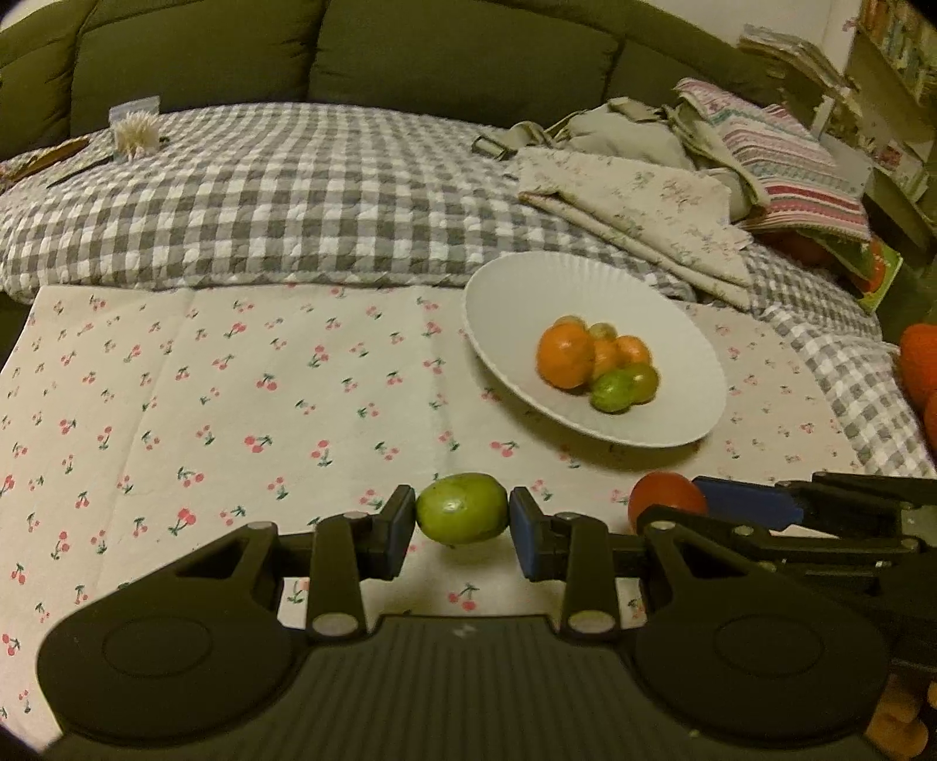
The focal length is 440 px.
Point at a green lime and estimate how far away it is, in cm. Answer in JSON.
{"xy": [461, 508], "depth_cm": 14.2}
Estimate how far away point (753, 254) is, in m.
0.50
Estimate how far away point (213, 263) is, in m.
0.31
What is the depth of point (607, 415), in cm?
27.7
